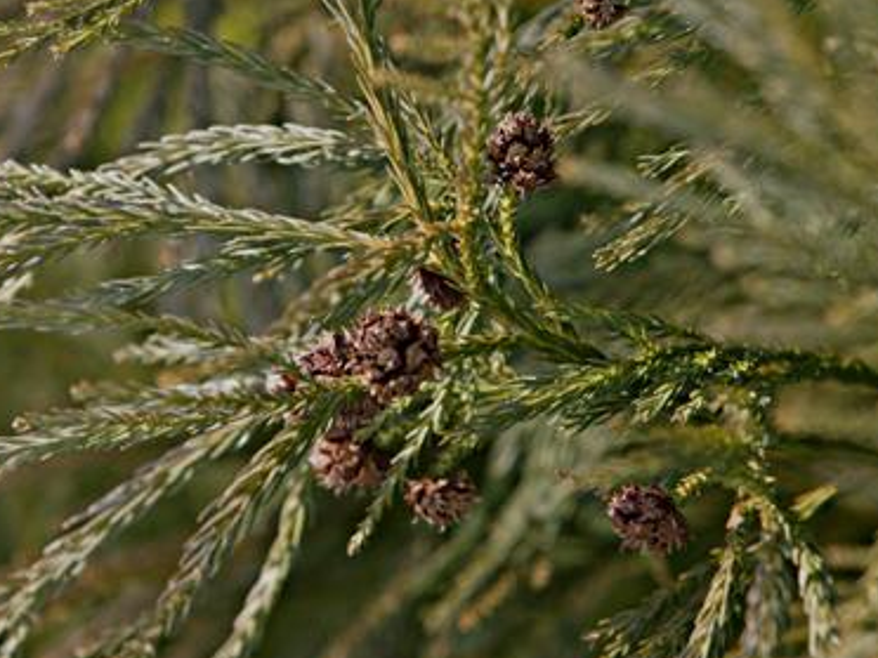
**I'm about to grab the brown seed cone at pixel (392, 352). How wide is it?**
2 cm

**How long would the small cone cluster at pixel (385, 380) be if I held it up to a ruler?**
4 cm

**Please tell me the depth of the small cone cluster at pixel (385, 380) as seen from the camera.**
49 cm

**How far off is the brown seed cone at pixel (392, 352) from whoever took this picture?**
49 cm

